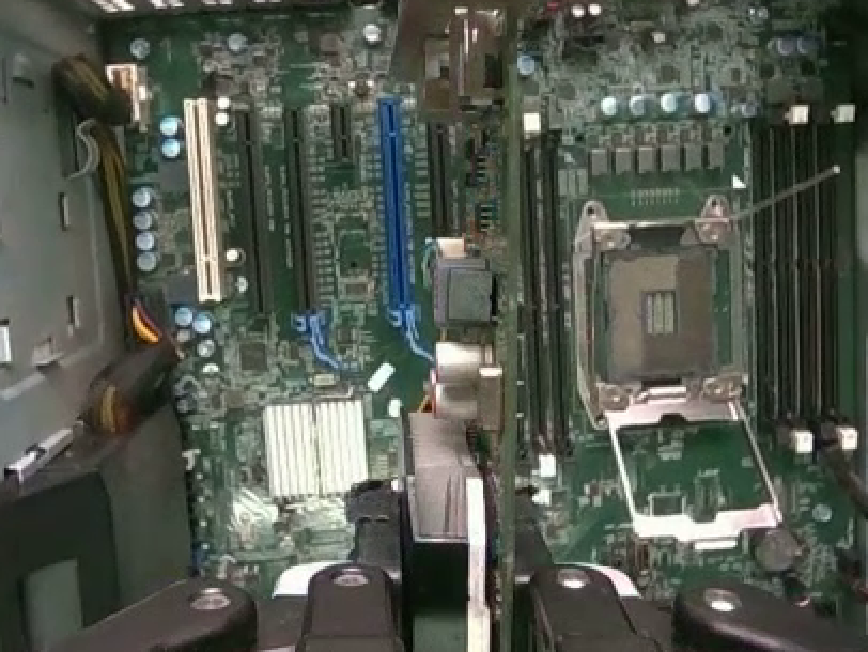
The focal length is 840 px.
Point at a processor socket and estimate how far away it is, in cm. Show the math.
Position in the image: (657, 281)
Endpoints: (655, 222), (665, 418)
Size in the image = sqrt((665 - 655)^2 + (418 - 222)^2) = 196 px
True size: about 8.7 cm
Depth = focal length * true size / size in the image = 840 * 8.7 / 196 = 37.3 cm
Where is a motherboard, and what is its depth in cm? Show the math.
Position in the image: (319, 225)
Endpoints: (142, 298), (849, 268)
Size in the image = sqrt((849 - 142)^2 + (298 - 268)^2) = 708 px
True size: about 31.6 cm
Depth = focal length * true size / size in the image = 840 * 31.6 / 708 = 37.5 cm
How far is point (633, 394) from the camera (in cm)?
37.9
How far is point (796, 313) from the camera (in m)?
0.380
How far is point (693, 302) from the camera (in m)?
0.377
